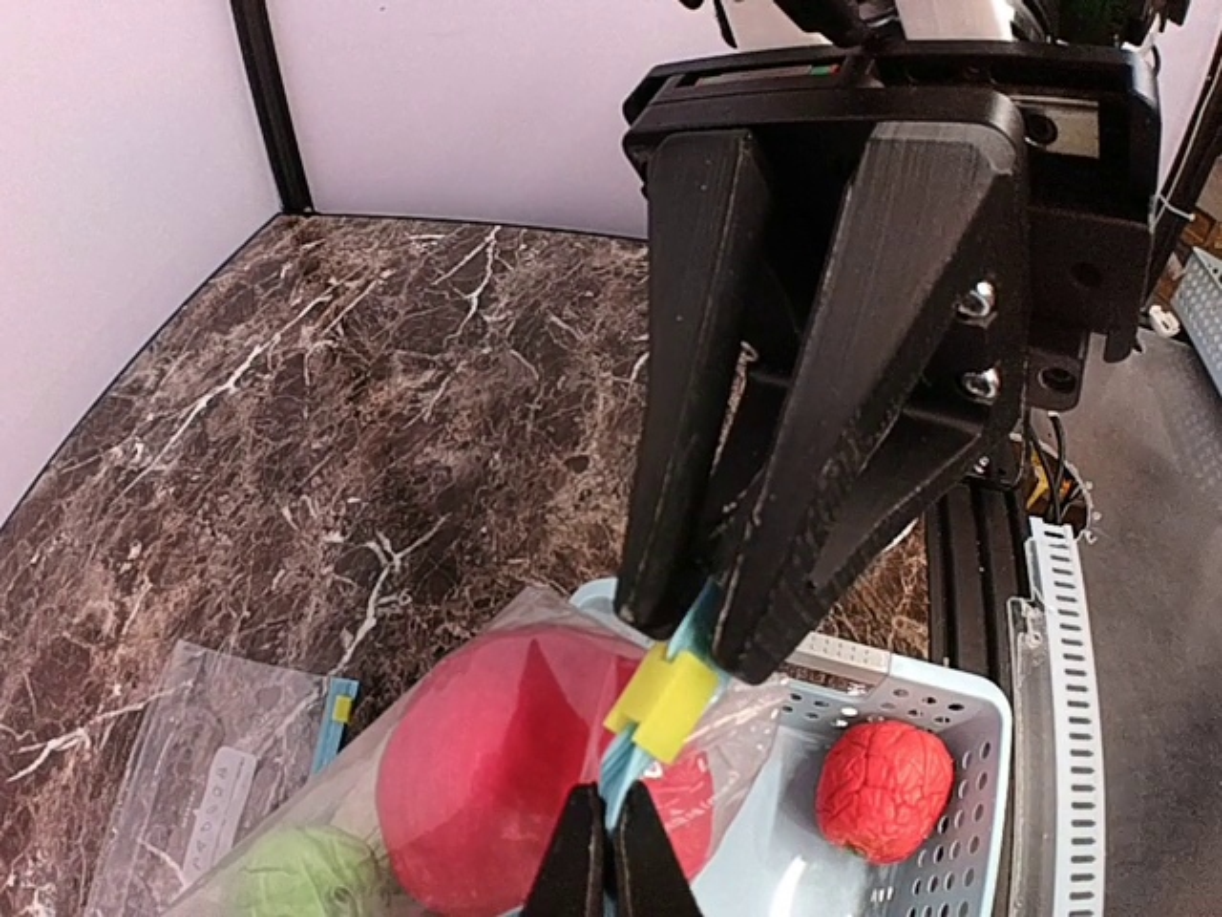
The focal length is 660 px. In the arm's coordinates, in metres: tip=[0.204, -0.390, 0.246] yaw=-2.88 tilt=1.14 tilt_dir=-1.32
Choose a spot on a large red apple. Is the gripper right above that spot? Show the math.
Large red apple: at (499, 734)
Spot straight below the gripper: (601, 896)
Error right in the image ≈ -0.021 m
Error up in the image ≈ 0.020 m
Image right, in the arm's axes = (cos(yaw), sin(yaw)) = (cos(-2.88), sin(-2.88)) = (-0.966, -0.259)
Image up, in the arm's axes = (-sin(yaw), cos(yaw)) = (0.259, -0.966)
Move = error right × image right + error up × image up = -0.021 × (-0.966, -0.259) + 0.020 × (0.259, -0.966) = (0.025, -0.014) m
Goal = tip + move = (0.204, -0.390) + (0.025, -0.014) = (0.229, -0.404) m
Distance to move = √(0.025² + (-0.014)²) = 0.029 m
Lined up (within 0.02 m)? 0.029 ≥ 0.02, so no
